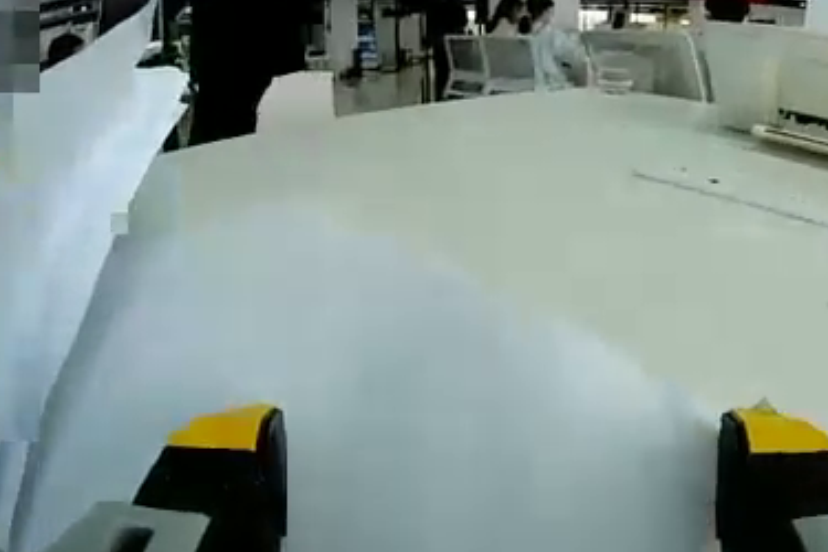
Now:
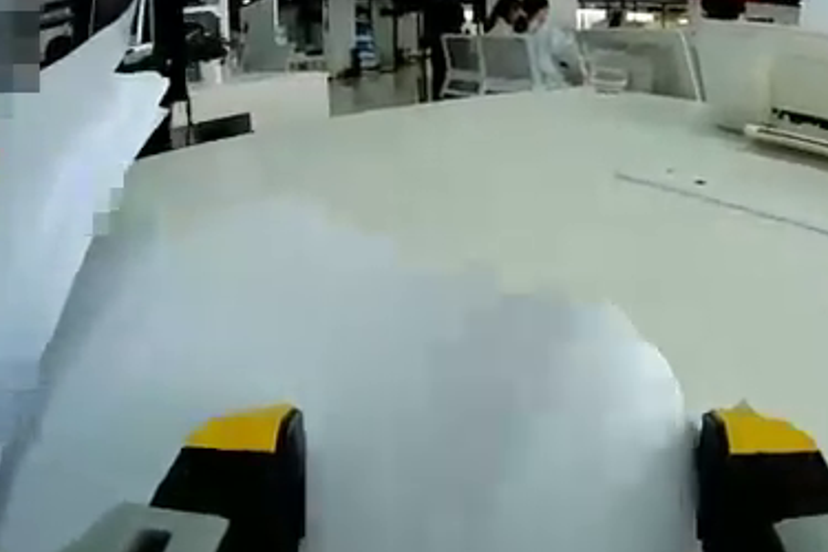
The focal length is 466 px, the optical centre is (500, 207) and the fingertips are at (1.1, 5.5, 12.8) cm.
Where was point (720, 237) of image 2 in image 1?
[730, 235]
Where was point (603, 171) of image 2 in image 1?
[612, 171]
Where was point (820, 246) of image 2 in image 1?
[827, 243]
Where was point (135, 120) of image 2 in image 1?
[155, 115]
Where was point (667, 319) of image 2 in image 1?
[679, 318]
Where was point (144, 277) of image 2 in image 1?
[152, 277]
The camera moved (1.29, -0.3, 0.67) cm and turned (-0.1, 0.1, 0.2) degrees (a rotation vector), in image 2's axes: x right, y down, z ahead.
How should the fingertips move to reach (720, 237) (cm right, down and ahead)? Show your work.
Match in image 1: (730, 235)
Lens distortion: too large to triangulate
Depth ~ 24.5 cm
Right of the camera ~ 12.6 cm
Down from the camera ~ 1.7 cm
From the fingertips = (right, down, depth) - fingertips = (12.6, 1.7, 24.5) - (1.1, 5.5, 12.8) = (11.5, -3.8, 11.7) cm
Is that point where the fingertips would close? no
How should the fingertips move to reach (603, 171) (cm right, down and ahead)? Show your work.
Match in image 1: (612, 171)
Lens distortion: small
Without the rotation = (612, 171) rotated by (0.1, -0.1, -0.2) degrees = (611, 170)
Disparity in x = 611 - 603 = 8 px, too small to triangulate
Depth ~ 37.0 cm
Right of the camera ~ 8.4 cm
Down from the camera ~ -3.0 cm
From the fingertips = (right, down, depth) - fingertips = (8.4, -3.0, 37.0) - (1.1, 5.5, 12.8) = (7.3, -8.5, 24.2) cm
Is that point where the fingertips would close? no
